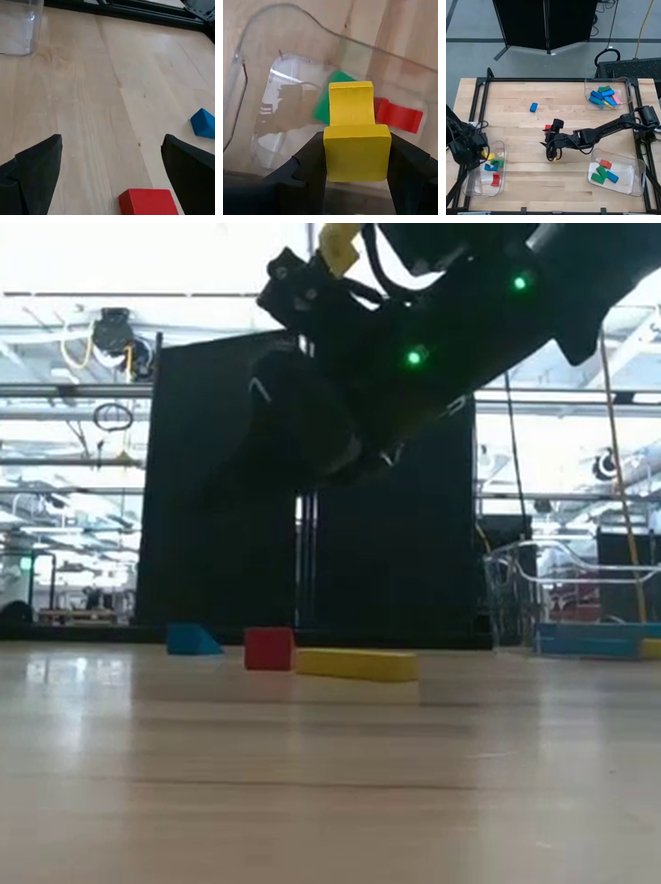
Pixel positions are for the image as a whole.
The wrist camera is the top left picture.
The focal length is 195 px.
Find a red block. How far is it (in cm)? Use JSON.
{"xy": [149, 202], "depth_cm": 17.5}
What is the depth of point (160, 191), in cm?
19.2
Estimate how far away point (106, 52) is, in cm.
33.4
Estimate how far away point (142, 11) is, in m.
0.442
